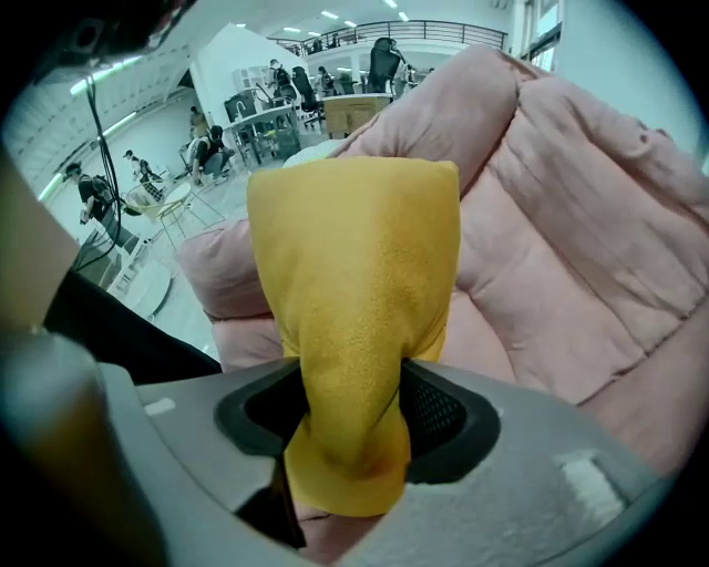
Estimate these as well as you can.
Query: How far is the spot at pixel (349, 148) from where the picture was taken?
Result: 21.4 cm.
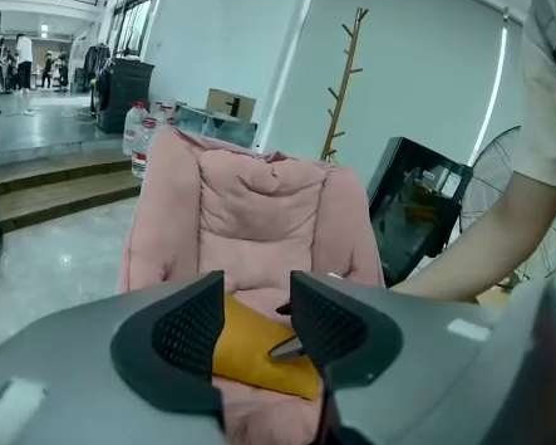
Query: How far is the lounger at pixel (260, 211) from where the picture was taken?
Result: 47.6 cm.
